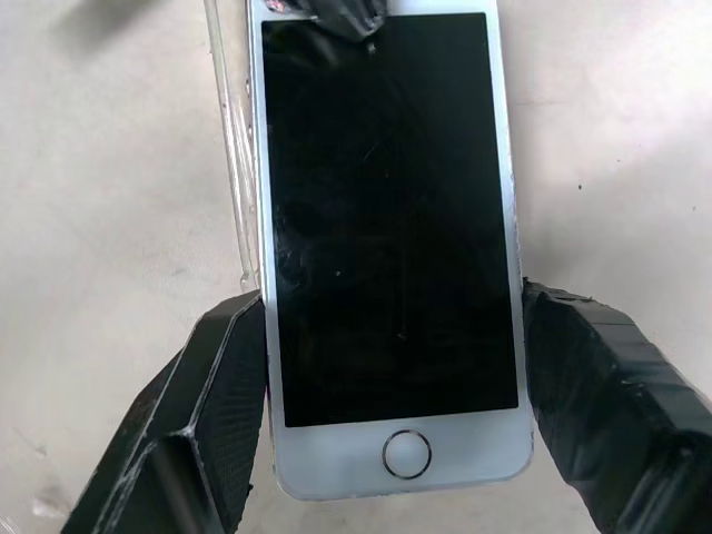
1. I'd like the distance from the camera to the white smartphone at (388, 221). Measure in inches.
3.5 inches
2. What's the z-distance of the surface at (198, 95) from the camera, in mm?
112 millimetres
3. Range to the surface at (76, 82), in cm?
11.2 centimetres
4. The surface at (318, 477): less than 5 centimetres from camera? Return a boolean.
false
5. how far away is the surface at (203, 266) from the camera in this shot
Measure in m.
0.111 metres
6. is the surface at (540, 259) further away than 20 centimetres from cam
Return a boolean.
false
